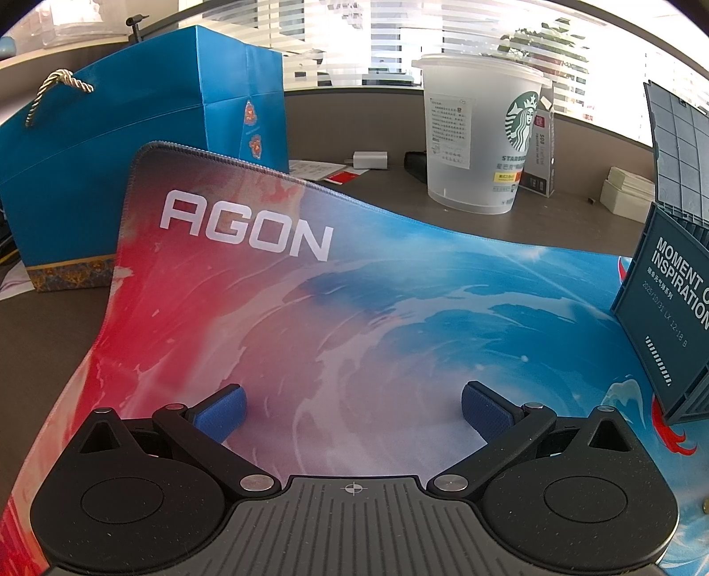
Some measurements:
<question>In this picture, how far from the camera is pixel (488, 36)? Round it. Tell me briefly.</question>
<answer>Depth: 89 cm.</answer>
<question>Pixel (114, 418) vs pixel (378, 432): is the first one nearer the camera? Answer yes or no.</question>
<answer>Yes.</answer>
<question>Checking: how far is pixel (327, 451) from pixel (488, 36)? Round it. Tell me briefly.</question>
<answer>About 144 cm, straight-line.</answer>
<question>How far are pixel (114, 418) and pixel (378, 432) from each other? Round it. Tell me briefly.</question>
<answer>Around 11 cm.</answer>
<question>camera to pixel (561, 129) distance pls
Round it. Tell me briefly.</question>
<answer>Close to 40 cm.</answer>
